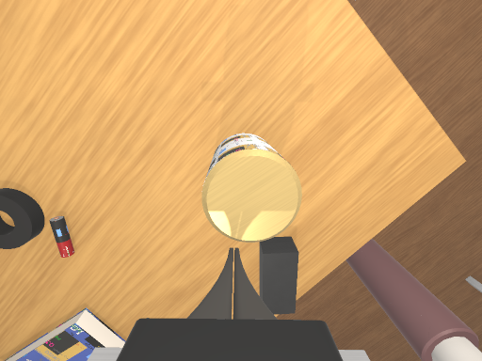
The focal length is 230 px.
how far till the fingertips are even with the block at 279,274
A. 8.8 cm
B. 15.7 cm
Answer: A
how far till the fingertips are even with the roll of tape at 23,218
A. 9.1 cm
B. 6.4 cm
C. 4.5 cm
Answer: A
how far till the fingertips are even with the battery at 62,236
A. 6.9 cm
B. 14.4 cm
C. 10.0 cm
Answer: C
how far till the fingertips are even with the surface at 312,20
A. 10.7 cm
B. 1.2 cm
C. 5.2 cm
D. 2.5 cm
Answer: A
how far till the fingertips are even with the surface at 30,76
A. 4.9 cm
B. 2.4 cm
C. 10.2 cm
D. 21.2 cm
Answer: C
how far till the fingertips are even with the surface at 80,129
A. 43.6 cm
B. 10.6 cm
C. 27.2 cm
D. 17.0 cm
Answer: B
